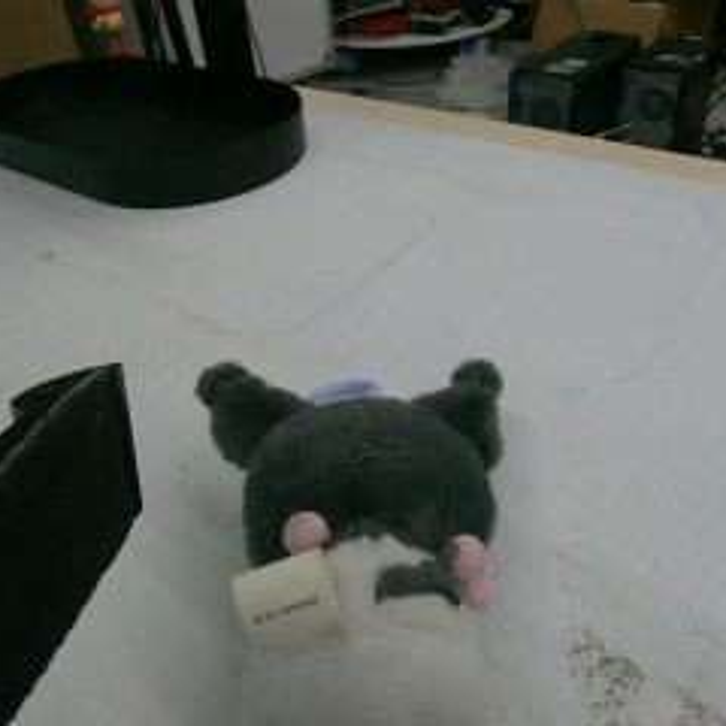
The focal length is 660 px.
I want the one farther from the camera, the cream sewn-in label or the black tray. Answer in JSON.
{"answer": "black tray"}

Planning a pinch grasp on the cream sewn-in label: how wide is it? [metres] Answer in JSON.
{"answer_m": 0.017}

